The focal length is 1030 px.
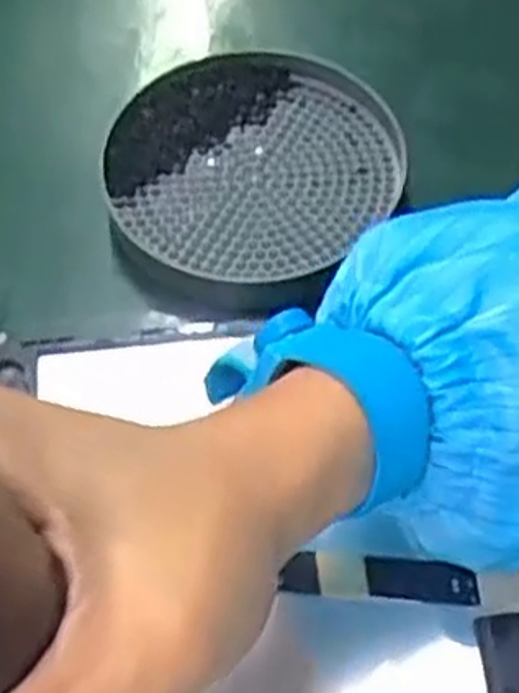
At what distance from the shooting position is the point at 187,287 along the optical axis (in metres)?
0.37

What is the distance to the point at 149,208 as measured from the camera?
1.290ft

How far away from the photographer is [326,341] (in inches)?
10.17

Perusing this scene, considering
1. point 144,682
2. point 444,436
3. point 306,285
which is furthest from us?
point 306,285

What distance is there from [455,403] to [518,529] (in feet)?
0.14

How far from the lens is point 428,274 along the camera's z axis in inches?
10.07

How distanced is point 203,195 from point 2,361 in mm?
101

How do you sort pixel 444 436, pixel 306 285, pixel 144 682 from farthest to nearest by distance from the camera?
pixel 306 285 > pixel 444 436 > pixel 144 682

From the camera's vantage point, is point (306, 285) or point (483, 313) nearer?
point (483, 313)

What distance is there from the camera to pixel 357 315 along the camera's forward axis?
0.26 m

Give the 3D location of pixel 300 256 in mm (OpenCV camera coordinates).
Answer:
(16, -33, 381)

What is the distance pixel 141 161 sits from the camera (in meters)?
0.40

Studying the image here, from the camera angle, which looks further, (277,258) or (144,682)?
(277,258)

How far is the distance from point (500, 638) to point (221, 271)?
0.548 ft

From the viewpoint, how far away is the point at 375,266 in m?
0.27

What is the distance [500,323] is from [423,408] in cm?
2.8

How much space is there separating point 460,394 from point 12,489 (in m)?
0.11

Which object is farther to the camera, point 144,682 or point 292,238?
point 292,238

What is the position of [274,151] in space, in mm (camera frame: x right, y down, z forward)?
(6, -75, 408)

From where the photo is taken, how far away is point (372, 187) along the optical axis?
397 millimetres

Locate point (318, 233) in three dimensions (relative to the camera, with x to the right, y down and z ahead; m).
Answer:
(0.022, -0.042, 0.387)

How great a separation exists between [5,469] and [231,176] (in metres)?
0.24

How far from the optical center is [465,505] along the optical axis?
258 millimetres
